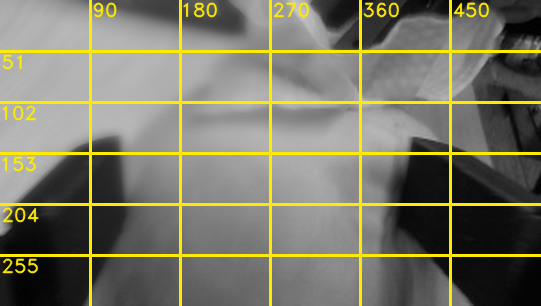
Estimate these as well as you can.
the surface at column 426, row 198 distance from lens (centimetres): 9
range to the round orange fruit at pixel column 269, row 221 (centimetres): 8
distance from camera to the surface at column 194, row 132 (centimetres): 10
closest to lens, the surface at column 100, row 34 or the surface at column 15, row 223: surface at column 15, row 223
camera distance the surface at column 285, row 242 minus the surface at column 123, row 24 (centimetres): -21
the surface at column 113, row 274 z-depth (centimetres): 8
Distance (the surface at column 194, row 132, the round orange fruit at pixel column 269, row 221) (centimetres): 4
